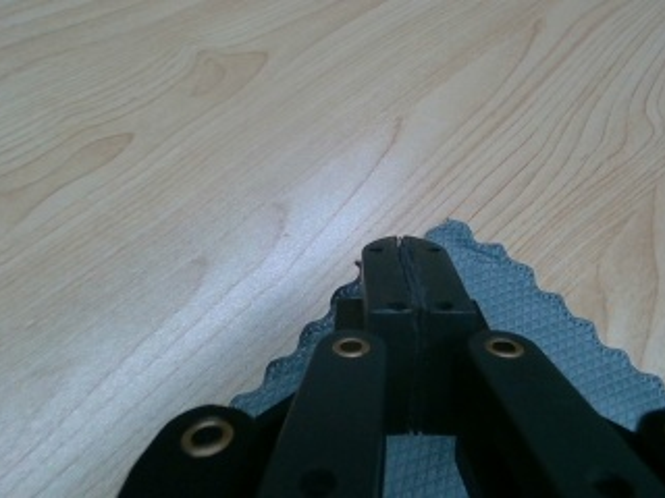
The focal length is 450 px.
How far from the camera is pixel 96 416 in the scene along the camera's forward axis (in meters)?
0.12

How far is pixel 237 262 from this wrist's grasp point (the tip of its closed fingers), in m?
0.06

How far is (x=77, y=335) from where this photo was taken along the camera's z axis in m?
0.13

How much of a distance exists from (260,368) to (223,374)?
0.035ft

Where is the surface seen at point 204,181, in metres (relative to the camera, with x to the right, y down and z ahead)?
(-0.045, -0.024, 0.162)

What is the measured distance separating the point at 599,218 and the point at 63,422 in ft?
0.64

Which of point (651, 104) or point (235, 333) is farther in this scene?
point (651, 104)

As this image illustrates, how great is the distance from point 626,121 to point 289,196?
0.537ft

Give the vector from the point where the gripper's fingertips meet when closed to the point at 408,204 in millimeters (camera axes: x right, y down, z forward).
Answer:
(13, -24, 55)

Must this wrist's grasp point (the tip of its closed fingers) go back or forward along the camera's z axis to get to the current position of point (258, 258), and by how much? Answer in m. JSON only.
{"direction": "forward", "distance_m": 0.038}

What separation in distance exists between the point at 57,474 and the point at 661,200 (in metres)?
0.23

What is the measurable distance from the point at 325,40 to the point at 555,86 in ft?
0.36

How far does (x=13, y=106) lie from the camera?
6.56 inches

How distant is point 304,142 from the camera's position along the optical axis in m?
0.17

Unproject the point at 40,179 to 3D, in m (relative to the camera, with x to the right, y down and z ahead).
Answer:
(-0.097, -0.023, 0.154)

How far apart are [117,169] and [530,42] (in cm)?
20.0

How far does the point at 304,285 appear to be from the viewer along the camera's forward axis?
14.8 centimetres

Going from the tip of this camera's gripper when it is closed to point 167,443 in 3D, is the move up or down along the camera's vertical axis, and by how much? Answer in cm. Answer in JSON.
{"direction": "down", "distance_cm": 1.7}

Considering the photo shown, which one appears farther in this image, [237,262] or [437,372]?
[237,262]

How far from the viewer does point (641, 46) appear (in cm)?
23.3

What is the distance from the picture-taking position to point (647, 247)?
0.17 metres

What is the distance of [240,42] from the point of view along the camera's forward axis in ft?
0.64

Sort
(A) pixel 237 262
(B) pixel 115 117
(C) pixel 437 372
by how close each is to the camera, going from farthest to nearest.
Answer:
1. (B) pixel 115 117
2. (A) pixel 237 262
3. (C) pixel 437 372

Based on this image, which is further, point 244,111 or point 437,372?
point 244,111

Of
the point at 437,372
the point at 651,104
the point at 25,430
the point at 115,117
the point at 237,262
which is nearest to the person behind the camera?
the point at 437,372

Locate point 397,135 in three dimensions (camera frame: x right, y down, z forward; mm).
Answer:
(27, -46, 182)

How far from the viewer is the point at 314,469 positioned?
0.166ft
